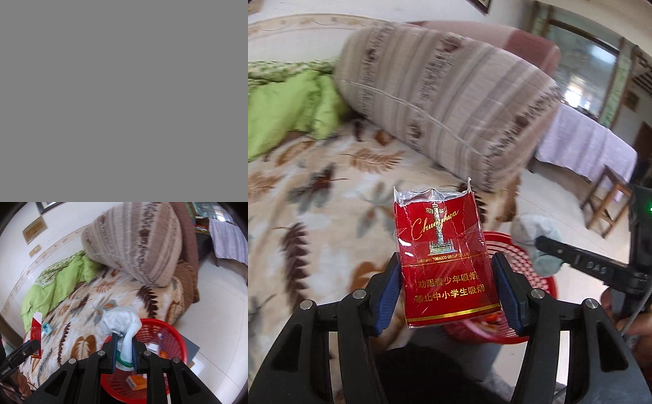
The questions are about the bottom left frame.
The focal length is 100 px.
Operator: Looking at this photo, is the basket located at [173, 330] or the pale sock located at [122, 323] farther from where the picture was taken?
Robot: basket
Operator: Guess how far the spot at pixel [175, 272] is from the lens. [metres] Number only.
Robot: 0.332
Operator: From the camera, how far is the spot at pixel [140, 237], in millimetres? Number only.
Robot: 198
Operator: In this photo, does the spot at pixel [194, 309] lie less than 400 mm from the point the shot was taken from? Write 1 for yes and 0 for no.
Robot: 0
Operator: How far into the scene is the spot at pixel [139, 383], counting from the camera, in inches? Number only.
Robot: 7.7
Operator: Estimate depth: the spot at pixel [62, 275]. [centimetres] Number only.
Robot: 72.6
